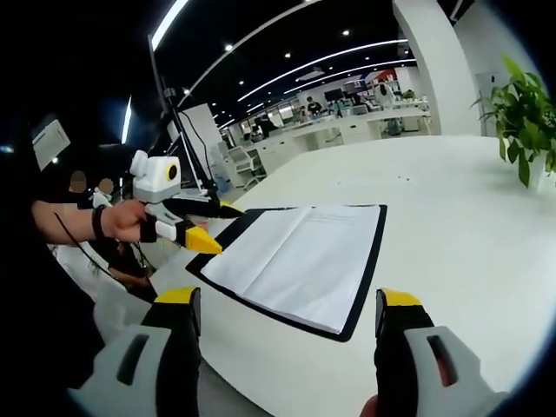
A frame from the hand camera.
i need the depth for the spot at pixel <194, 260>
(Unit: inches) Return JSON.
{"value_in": 19.7}
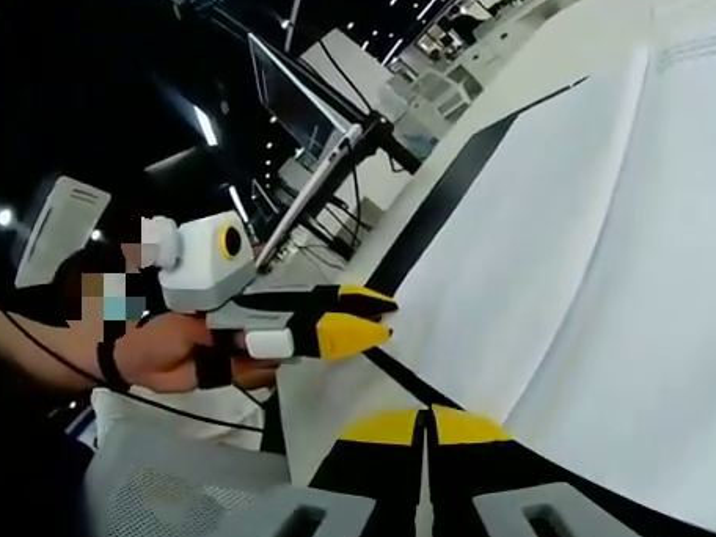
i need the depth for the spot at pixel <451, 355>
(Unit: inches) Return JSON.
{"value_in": 6.1}
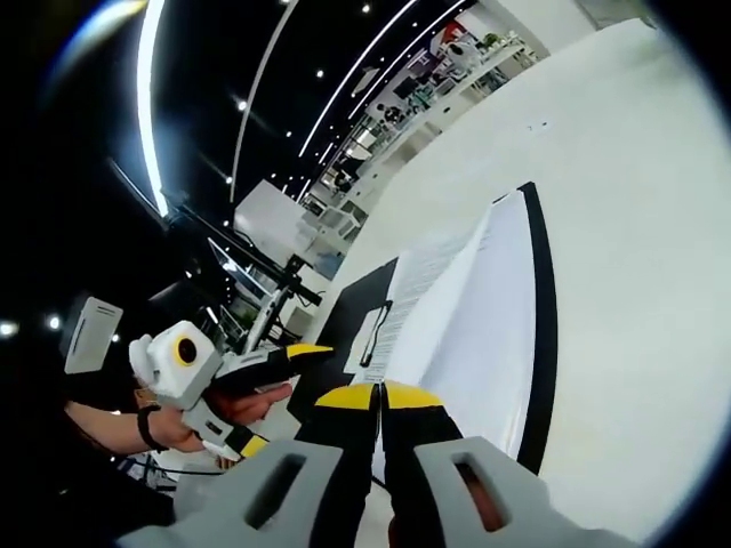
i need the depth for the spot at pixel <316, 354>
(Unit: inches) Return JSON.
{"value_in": 8.8}
